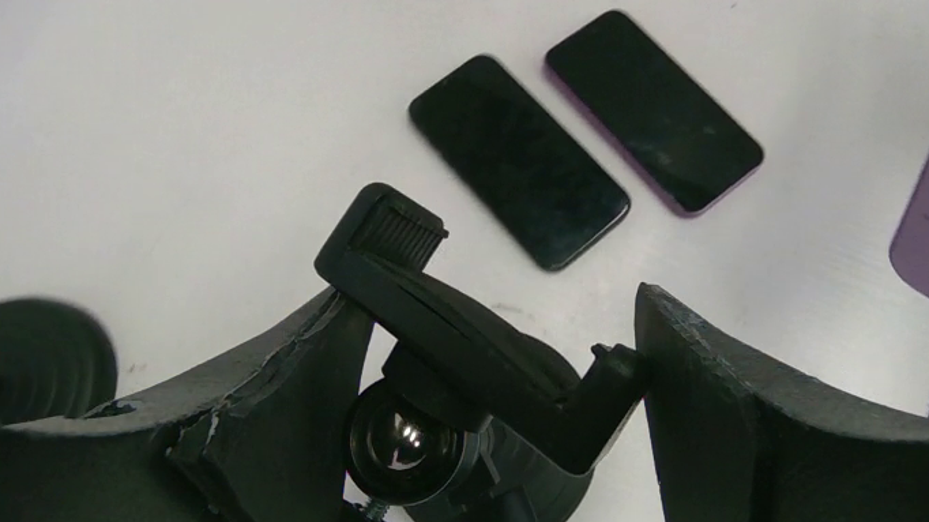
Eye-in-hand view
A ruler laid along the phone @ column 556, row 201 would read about 14.6cm.
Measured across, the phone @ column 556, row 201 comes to 6.9cm.
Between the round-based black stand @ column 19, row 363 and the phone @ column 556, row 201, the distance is 31.7cm.
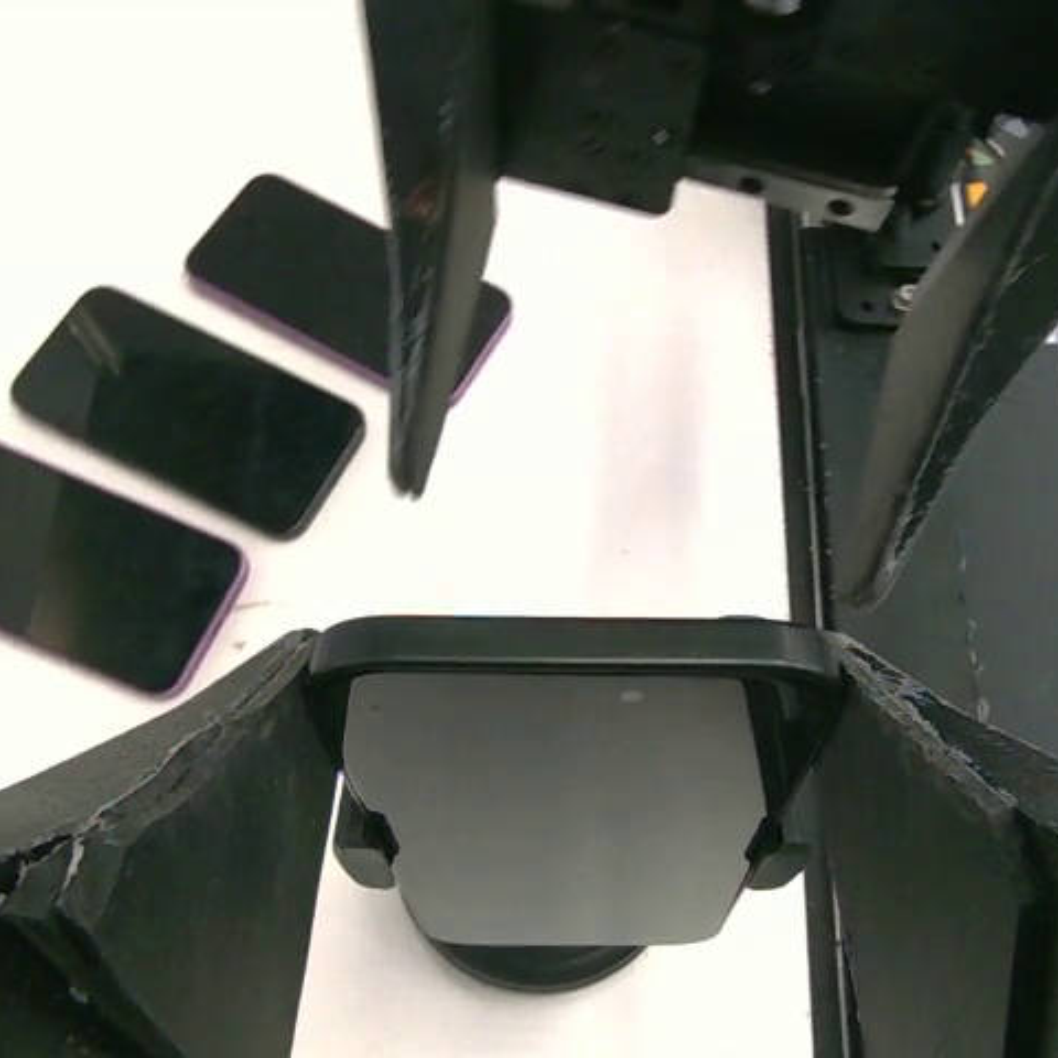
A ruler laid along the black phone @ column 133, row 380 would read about 14.7cm.
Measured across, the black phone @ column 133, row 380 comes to 6.8cm.
